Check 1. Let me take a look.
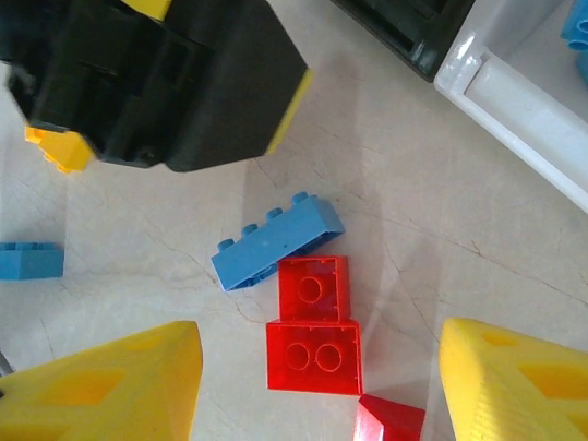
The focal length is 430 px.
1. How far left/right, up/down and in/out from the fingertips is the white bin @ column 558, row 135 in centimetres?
9.4 cm to the right, 1.4 cm up, 9.0 cm forward
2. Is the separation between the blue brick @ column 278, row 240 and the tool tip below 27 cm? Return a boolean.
true
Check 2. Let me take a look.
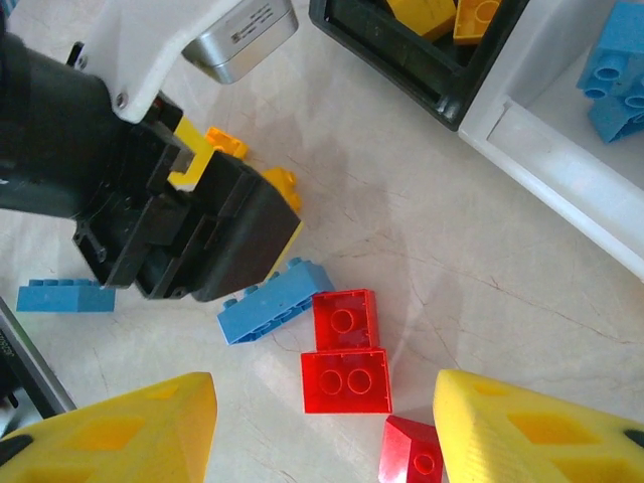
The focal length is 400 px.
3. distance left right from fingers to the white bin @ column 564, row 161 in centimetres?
10.5 cm to the right
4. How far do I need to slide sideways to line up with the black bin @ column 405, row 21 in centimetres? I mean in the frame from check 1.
4.1 cm to the right
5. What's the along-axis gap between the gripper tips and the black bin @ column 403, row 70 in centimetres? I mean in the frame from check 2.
16.4 cm
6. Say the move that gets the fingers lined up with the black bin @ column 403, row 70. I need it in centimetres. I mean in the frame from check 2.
4.4 cm to the right, 6.2 cm up
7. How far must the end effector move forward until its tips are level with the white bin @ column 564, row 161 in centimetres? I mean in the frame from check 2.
10.2 cm
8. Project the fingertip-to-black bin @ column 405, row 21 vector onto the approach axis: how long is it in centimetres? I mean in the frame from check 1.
14.2 cm
